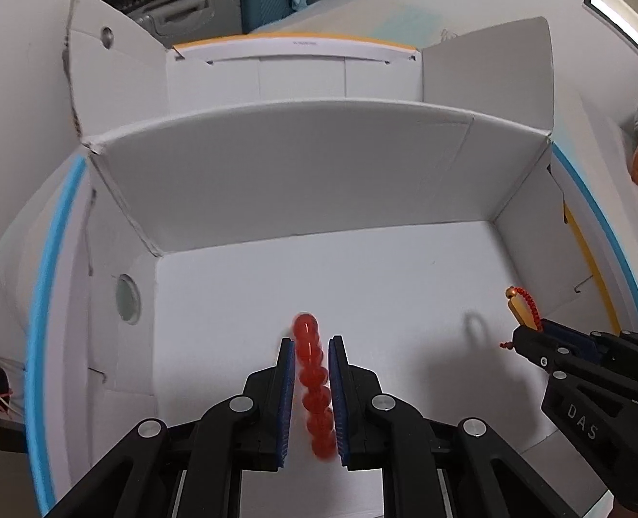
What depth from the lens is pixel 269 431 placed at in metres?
0.067

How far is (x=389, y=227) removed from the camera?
25.1 cm

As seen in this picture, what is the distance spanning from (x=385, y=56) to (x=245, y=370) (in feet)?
1.316

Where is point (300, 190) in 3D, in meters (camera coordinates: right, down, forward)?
(-0.012, -0.046, 0.194)

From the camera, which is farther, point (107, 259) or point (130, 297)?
point (130, 297)

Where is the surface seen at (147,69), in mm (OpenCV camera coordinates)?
(-165, -190, 212)

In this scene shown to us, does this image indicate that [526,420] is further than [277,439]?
Yes

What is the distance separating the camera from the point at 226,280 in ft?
0.699

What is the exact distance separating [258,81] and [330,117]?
0.229 meters

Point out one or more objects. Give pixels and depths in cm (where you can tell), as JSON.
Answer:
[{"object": "red bead bracelet", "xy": [315, 385]}, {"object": "open white cardboard box", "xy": [312, 178], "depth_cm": 18.7}]

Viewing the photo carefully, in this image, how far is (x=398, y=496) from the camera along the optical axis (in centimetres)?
4.3

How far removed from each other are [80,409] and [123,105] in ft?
0.645

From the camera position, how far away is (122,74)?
15.6 centimetres

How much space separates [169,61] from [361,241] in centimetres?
31.6

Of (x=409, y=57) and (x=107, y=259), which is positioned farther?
(x=409, y=57)

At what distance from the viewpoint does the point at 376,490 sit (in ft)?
0.477

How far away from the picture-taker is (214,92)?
0.304 m

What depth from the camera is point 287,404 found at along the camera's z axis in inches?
3.32
